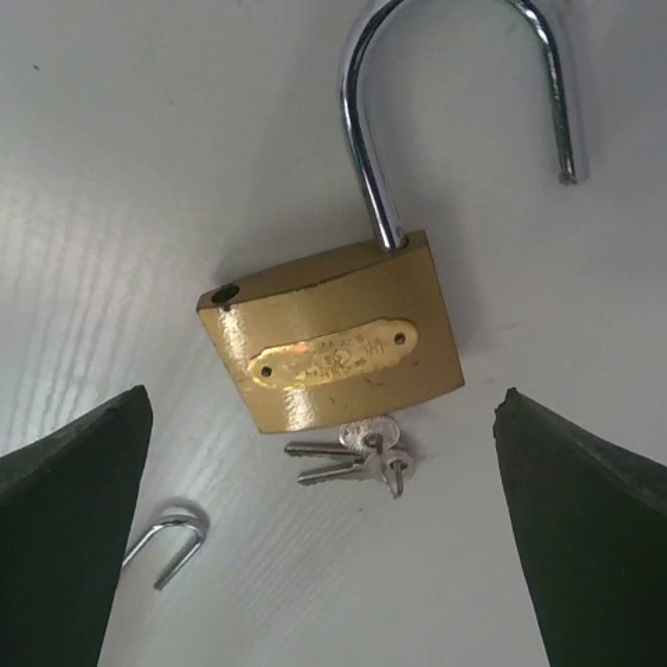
Measured at the fingertips, my distance to the large brass padlock at (332, 348) is 1.0 inches.
